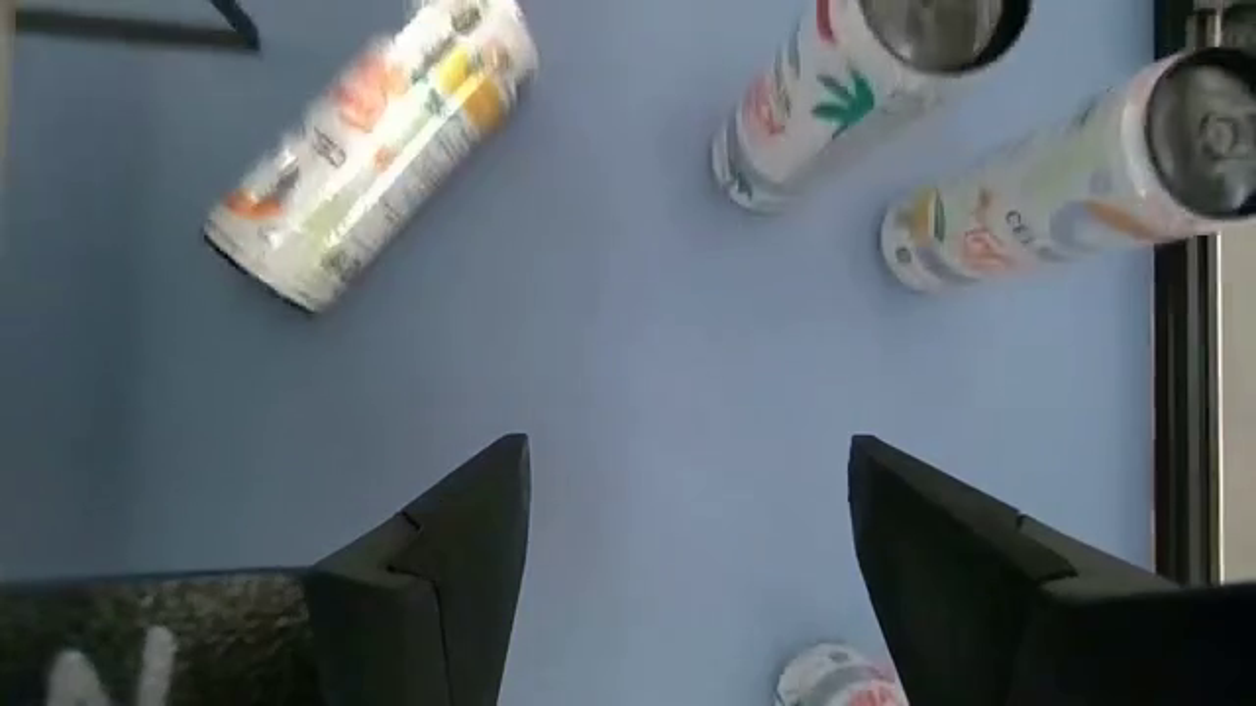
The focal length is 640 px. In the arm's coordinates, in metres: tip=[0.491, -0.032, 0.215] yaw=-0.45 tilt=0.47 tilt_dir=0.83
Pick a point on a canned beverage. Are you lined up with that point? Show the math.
Canned beverage: at (420, 99)
Going straight down, the gripper lands at: (596, 431)
Gap right in the picture ≈ -0.076 m
Gap up in the picture ≈ 0.133 m
Picture right, in the arm's axes = (cos(yaw), sin(yaw)) = (cos(-0.45), sin(-0.45)) = (0.900, -0.435)
Picture up, in the arm's axes = (-sin(yaw), cos(yaw)) = (0.435, 0.900)
Move = gap right * picture right + gap up * picture up = -0.076 * (0.900, -0.435) + 0.133 * (0.435, 0.900) = (-0.011, 0.153) m
New position = tip + move = (0.491, -0.032) + (-0.011, 0.153) = (0.480, 0.121) m
Length of the move = sqrt((-0.011)^2 + 0.153^2) = 0.153 m
Lined up (within 0.02 m)? 0.153 >= 0.02, so no
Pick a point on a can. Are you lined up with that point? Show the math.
Can: at (1131, 177)
Going straight down, the gripper lands at: (596, 431)
Gap right in the picture ≈ 0.153 m
Gap up in the picture ≈ 0.082 m
Picture right, in the arm's axes = (cos(yaw), sin(yaw)) = (cos(-0.45), sin(-0.45)) = (0.900, -0.435)
Picture up, in the arm's axes = (-sin(yaw), cos(yaw)) = (0.435, 0.900)
Move = gap right * picture right + gap up * picture up = 0.153 * (0.900, -0.435) + 0.082 * (0.435, 0.900) = (0.173, 0.007) m
New position = tip + move = (0.491, -0.032) + (0.173, 0.007) = (0.664, -0.025) m
Length of the move = sqrt(0.173^2 + 0.007^2) = 0.173 m
Lined up (within 0.02 m)? 0.173 >= 0.02, so no
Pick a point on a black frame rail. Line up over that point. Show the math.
Black frame rail: at (142, 32)
Going straight down, the gripper lands at: (596, 431)
Gap right in the picture ≈ -0.213 m
Gap up in the picture ≈ 0.183 m
Picture right, in the arm's axes = (cos(yaw), sin(yaw)) = (cos(-0.45), sin(-0.45)) = (0.900, -0.435)
Picture up, in the arm's axes = (-sin(yaw), cos(yaw)) = (0.435, 0.900)
Move = gap right * picture right + gap up * picture up = -0.213 * (0.900, -0.435) + 0.183 * (0.435, 0.900) = (-0.112, 0.257) m
New position = tip + move = (0.491, -0.032) + (-0.112, 0.257) = (0.379, 0.225) m
Length of the move = sqrt((-0.112)^2 + 0.257^2) = 0.280 m
Lined up already (within 0.02 m)? 0.280 >= 0.02, so no
